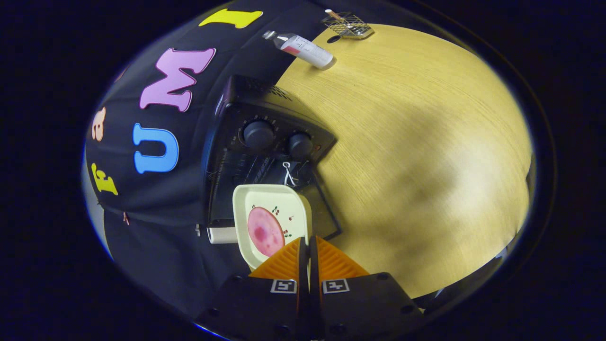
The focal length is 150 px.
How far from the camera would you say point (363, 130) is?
22.7 cm

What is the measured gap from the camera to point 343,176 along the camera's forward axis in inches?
10.00

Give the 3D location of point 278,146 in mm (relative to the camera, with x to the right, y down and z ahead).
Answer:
(-39, -47, 206)

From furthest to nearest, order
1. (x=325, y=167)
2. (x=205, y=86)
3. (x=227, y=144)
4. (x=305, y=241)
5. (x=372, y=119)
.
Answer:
(x=205, y=86), (x=325, y=167), (x=372, y=119), (x=227, y=144), (x=305, y=241)

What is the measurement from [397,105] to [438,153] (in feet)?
0.332

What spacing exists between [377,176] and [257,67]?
0.676m

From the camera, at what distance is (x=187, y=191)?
2.559 ft

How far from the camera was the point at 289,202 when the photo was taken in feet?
0.582

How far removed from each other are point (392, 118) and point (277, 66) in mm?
615

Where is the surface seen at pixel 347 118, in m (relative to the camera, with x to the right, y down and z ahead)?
(0.071, -0.119, 0.251)

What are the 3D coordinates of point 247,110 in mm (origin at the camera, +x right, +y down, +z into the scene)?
(-66, -84, 147)

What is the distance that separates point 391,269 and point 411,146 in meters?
0.206

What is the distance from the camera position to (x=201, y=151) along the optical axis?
0.663 meters

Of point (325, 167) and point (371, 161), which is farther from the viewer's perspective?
point (325, 167)

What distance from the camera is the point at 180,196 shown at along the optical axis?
77.4 centimetres

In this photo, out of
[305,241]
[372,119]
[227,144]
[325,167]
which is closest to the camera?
[305,241]

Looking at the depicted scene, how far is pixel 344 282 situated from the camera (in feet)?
0.205

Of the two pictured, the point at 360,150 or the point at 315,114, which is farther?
the point at 315,114

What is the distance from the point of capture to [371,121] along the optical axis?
0.707 feet

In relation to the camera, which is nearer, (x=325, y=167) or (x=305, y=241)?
(x=305, y=241)

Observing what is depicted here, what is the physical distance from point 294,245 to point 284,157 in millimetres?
144

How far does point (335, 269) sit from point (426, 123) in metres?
0.216

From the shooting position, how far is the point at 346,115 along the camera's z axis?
0.827 ft
